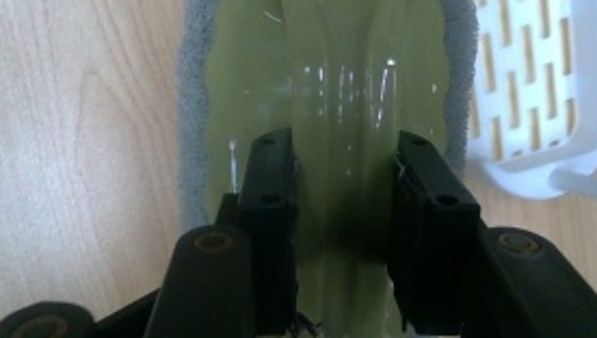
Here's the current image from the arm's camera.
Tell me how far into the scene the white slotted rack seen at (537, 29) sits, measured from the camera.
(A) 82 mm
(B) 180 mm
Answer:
(B)
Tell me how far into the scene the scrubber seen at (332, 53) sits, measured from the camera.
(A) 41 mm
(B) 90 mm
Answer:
(B)
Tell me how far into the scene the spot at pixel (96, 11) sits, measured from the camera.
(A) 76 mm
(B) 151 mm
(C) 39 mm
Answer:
(B)
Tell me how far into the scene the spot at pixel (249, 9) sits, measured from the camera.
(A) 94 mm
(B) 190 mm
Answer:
(A)
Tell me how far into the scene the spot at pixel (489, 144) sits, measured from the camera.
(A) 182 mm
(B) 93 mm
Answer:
(A)
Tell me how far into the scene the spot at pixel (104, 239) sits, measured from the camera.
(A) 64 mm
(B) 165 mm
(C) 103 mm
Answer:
(B)
